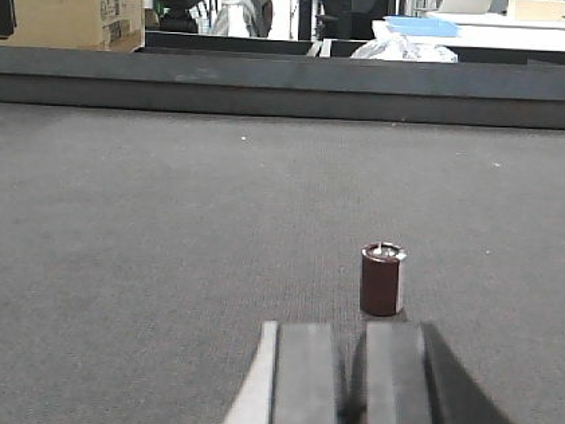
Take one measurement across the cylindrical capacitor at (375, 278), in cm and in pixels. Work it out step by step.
Real size ≈ 2.5 cm
Endpoints: (361, 278), (399, 280)
Size in pixels = √((399 − 361)² + (280 − 278)²) = 38 px
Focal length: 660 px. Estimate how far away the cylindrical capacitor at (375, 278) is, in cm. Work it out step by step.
Depth = focal length × real size ÷ size in pixels = 660 × 2.5 ÷ 38 = 43.4 cm
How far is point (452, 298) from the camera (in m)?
0.474
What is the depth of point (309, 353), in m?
0.101
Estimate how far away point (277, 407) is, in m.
0.091
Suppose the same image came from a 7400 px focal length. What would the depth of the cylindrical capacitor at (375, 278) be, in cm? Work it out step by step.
Depth = focal length × real size ÷ size in pixels = 7400 × 2.5 ÷ 38 = 486.8 cm
